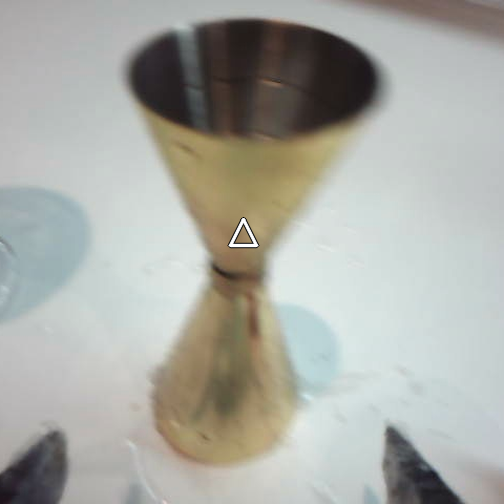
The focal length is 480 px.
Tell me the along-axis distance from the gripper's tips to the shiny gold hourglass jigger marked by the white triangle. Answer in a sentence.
The shiny gold hourglass jigger marked by the white triangle is 1.5 cm ahead.
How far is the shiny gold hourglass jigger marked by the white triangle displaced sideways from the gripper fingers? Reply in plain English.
Roughly 0.4 cm to the right for the shiny gold hourglass jigger marked by the white triangle.
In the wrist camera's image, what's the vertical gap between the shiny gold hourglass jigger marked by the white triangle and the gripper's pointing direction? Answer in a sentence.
Move 3.8 cm up.
